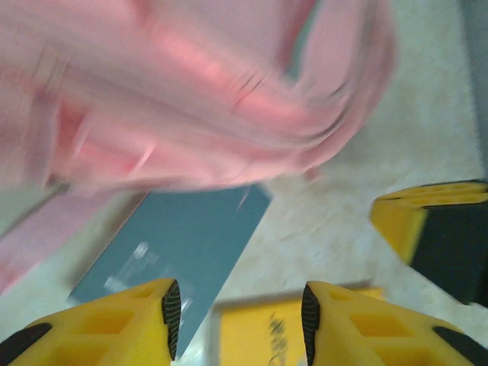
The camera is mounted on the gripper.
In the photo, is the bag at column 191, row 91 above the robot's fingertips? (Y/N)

Y

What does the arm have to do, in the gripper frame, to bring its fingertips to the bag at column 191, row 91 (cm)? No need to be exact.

3 centimetres left, 5 centimetres up, 10 centimetres forward

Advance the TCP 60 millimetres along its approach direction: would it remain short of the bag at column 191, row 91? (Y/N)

Y

